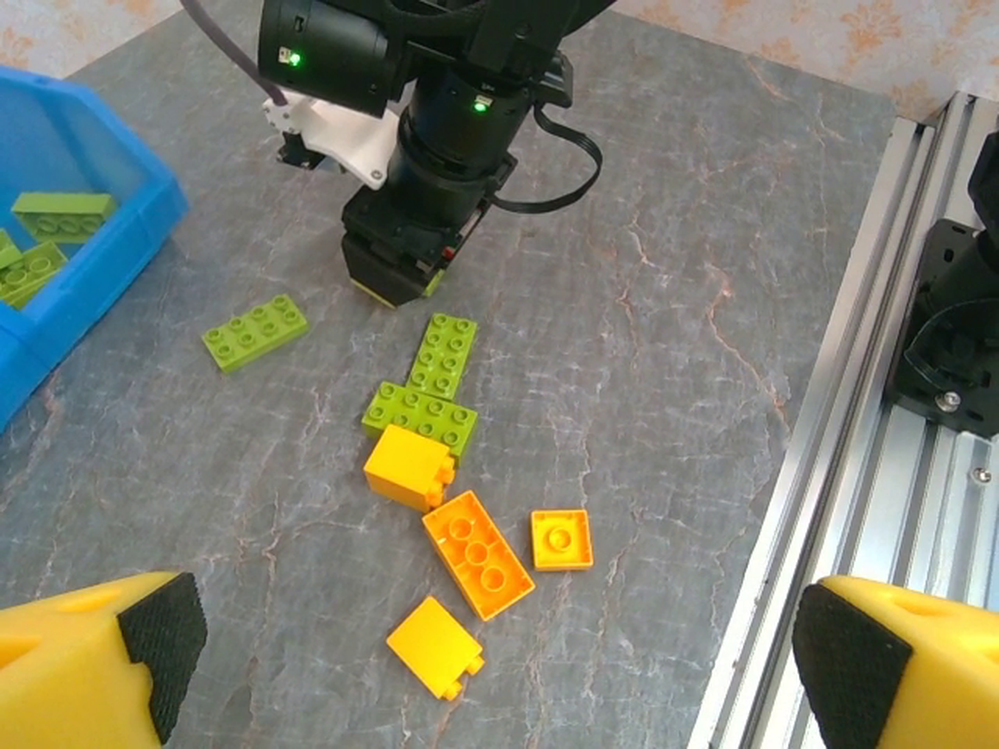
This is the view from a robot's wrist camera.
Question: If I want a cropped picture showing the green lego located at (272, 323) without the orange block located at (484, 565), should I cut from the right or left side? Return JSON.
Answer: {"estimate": "right"}

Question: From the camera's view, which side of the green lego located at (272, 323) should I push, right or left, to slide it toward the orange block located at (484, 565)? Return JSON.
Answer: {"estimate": "left"}

